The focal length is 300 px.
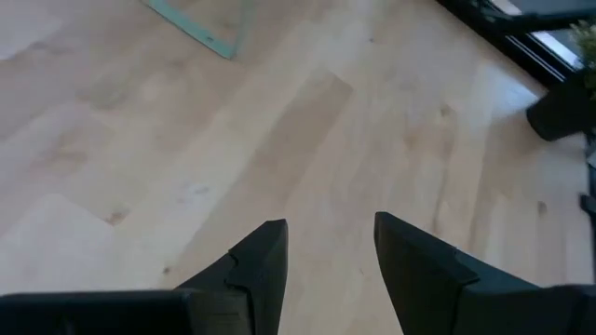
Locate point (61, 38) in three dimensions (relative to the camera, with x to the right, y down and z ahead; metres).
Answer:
(-0.193, -0.107, 0.242)

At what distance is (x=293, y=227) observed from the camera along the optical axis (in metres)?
0.251

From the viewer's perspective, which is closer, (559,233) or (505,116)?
(559,233)

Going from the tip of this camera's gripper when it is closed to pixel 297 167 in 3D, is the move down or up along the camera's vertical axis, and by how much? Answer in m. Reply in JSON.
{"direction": "up", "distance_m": 0.022}

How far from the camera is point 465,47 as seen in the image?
46.3cm

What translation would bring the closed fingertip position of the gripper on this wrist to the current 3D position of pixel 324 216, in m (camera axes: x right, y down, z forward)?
(0.011, 0.021, 0.156)

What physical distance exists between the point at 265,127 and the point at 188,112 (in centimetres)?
6.8

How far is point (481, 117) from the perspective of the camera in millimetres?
409

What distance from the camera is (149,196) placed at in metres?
0.220

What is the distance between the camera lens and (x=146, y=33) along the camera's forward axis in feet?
0.890

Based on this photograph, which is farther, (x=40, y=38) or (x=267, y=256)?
(x=40, y=38)

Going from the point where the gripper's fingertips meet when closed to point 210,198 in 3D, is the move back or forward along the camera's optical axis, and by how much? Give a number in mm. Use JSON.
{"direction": "forward", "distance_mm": 126}

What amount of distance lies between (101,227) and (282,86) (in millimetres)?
199

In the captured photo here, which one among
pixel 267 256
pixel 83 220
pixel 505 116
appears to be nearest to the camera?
pixel 267 256

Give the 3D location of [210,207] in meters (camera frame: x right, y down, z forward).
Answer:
(-0.069, 0.028, 0.233)

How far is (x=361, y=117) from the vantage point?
1.073ft

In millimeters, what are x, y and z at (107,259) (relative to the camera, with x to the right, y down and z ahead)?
(-127, 58, 196)

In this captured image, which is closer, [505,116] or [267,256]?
[267,256]

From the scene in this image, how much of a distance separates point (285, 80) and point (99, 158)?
18.1 centimetres

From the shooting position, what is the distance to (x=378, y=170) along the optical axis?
30.7cm

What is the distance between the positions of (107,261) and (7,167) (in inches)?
3.52

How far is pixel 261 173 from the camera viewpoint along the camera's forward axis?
25.9 centimetres

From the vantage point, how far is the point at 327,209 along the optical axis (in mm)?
269

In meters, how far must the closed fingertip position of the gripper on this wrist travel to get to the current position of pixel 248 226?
0.140

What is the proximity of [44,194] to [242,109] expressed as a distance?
0.159 metres

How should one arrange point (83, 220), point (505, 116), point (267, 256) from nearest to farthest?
point (267, 256)
point (83, 220)
point (505, 116)

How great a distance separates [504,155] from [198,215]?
38.7cm
